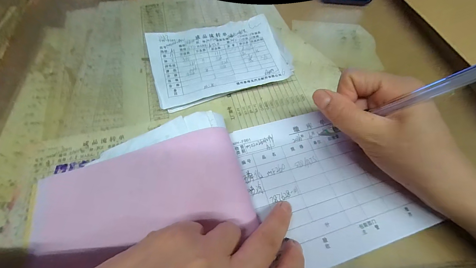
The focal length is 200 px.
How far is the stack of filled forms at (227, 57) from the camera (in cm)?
23.8
